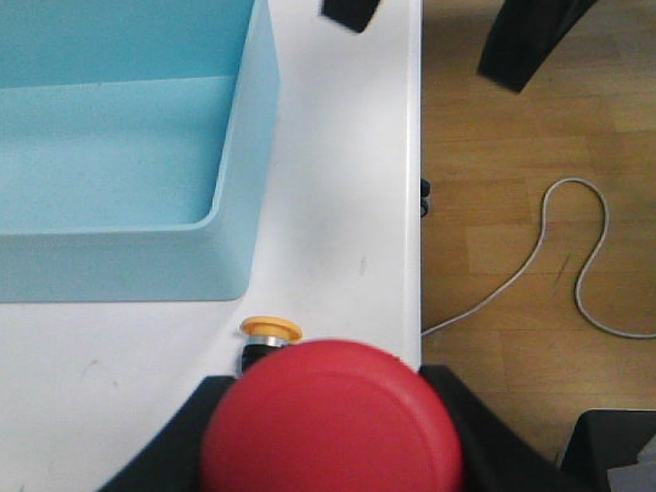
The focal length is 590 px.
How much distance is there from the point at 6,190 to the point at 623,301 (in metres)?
1.123

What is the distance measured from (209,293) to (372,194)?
0.138m

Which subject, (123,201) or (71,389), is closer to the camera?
(71,389)

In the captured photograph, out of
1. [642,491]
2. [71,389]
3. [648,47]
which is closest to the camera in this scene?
[71,389]

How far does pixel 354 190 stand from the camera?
448mm

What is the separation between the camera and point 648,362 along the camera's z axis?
1.125 meters

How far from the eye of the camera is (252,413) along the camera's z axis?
0.281 ft

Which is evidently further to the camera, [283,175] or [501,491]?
[283,175]

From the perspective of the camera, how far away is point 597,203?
131.3 cm

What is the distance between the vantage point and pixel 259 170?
424 mm

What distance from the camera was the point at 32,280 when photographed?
1.311 ft

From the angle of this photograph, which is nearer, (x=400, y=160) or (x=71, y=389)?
(x=71, y=389)

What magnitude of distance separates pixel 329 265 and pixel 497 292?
2.942ft

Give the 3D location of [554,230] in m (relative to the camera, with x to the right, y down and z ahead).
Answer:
(0.494, -0.035, 1.290)

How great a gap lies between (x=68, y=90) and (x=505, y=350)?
0.924 m

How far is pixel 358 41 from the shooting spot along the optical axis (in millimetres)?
525

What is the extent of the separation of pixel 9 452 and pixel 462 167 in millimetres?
1197

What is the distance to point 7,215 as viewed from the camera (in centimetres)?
47.8

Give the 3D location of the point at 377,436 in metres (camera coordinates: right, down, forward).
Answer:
(0.007, 0.026, 0.083)

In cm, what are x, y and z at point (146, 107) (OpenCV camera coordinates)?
(-15.8, -12.0, 51.9)

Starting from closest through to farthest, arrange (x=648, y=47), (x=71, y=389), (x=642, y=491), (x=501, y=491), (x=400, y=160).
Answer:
(x=501, y=491) → (x=71, y=389) → (x=400, y=160) → (x=642, y=491) → (x=648, y=47)

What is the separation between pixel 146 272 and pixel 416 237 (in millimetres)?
184

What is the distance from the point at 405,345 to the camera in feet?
1.265
